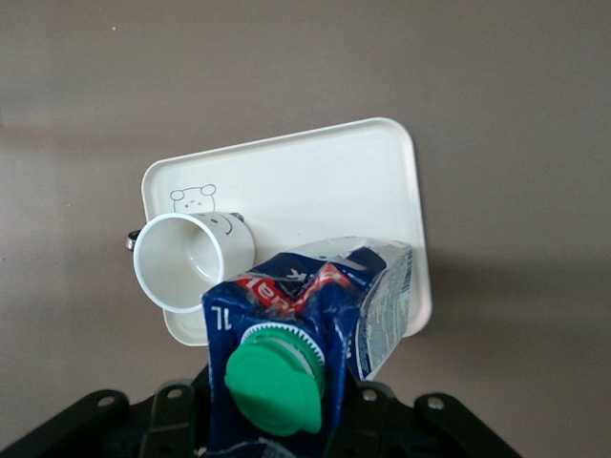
the milk located at [315, 315] distance from lens:
12 centimeters.
the point at [315, 198] distance from lens:
39 centimeters.
the tray located at [315, 180] distance from lens:
39 centimeters.
the point at [330, 138] distance from lens:
38 centimeters.
